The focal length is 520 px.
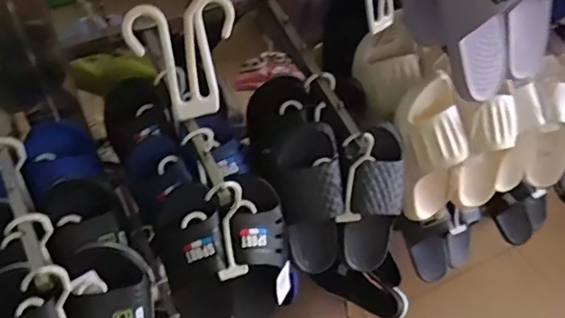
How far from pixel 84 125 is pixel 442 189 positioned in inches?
25.07

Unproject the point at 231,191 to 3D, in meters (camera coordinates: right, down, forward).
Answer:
(-0.064, 0.041, 0.648)

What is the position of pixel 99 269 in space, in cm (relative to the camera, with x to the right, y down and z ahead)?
(-24.0, 14.5, 67.5)

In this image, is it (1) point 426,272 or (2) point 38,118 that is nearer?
(2) point 38,118

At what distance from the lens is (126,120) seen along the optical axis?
81.3 cm

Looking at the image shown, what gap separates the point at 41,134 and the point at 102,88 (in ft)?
0.43

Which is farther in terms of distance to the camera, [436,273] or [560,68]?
[436,273]

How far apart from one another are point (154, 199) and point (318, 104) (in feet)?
0.96

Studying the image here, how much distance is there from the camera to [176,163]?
76.5 cm

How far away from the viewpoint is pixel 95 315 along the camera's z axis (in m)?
0.66

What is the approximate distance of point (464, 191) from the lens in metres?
0.96

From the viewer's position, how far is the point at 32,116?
0.76m

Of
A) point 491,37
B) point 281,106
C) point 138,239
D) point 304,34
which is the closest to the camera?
point 491,37

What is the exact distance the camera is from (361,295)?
3.877ft

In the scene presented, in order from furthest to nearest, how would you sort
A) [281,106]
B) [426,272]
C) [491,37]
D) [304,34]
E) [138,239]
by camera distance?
[426,272]
[304,34]
[138,239]
[281,106]
[491,37]

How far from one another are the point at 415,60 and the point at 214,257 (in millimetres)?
496

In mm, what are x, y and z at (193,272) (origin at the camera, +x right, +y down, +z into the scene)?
(-123, 156, 710)

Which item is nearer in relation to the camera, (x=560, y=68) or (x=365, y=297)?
(x=560, y=68)

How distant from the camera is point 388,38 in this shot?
912 millimetres

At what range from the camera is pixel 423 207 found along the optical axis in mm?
934

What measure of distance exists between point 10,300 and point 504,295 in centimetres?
145.3

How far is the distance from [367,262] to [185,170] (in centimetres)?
36.7

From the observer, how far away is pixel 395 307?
116.8cm
